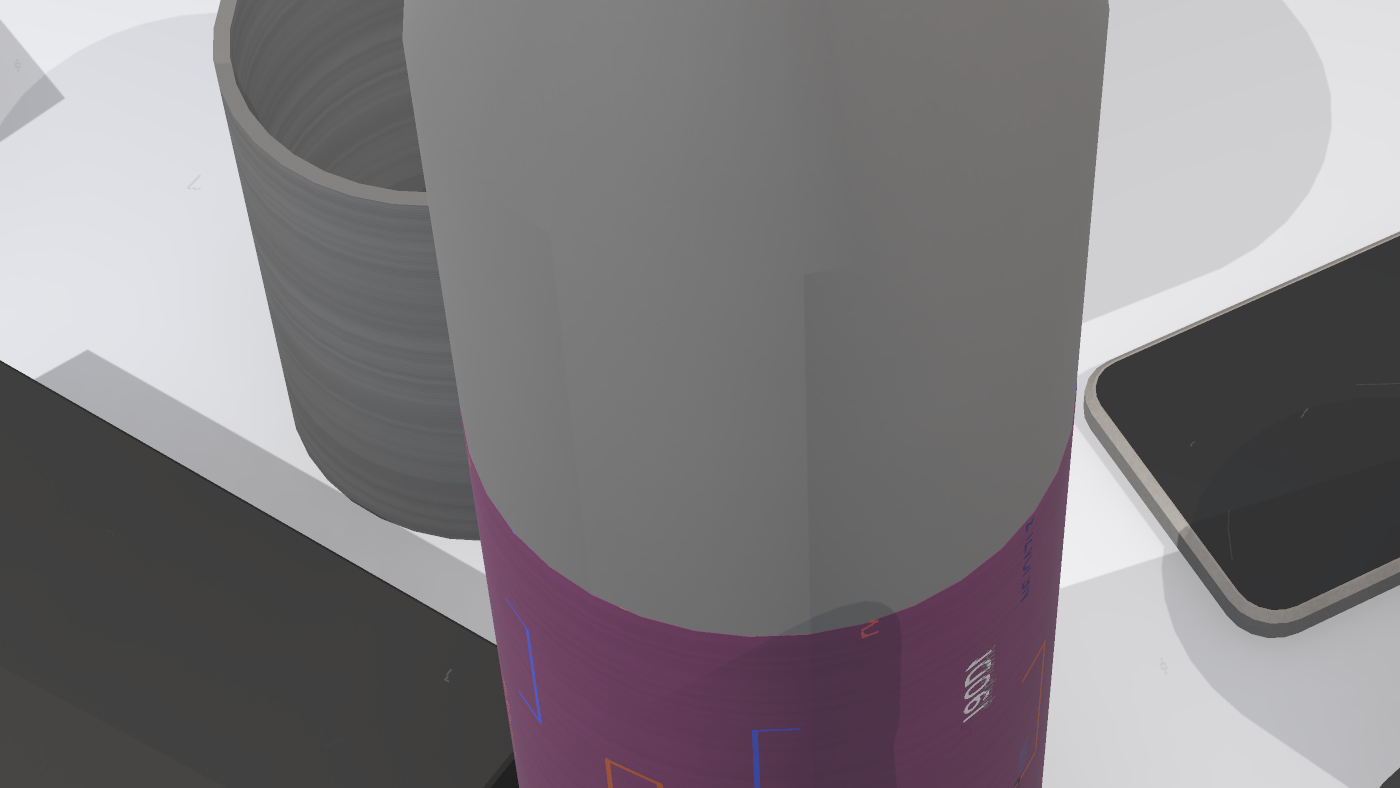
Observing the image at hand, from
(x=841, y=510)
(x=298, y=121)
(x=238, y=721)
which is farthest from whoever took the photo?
(x=298, y=121)

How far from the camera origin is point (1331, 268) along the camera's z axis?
0.68 meters

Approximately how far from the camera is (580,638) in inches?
18.62

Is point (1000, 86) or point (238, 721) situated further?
point (238, 721)

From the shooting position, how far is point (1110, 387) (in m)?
0.66

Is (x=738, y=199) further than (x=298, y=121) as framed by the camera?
No

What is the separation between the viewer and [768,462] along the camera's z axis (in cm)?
42.4

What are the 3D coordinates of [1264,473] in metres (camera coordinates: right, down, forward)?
(0.108, 0.015, 0.648)

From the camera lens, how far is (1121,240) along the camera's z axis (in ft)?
2.28

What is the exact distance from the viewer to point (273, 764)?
0.59m

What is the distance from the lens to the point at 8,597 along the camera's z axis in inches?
24.21

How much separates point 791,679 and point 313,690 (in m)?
0.16

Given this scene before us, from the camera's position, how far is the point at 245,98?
0.62m

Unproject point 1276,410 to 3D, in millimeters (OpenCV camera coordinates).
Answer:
(112, 3, 657)

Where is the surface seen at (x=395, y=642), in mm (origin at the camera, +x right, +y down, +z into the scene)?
(-55, 45, 606)

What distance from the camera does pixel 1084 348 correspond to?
0.68 metres

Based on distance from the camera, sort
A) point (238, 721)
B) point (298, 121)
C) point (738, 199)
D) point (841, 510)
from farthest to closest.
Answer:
point (298, 121) → point (238, 721) → point (841, 510) → point (738, 199)

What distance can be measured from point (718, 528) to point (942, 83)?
75 mm

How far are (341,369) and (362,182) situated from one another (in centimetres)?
6.7

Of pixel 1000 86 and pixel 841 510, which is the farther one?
pixel 841 510

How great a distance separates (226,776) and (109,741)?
0.02 meters

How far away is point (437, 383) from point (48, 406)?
80 mm
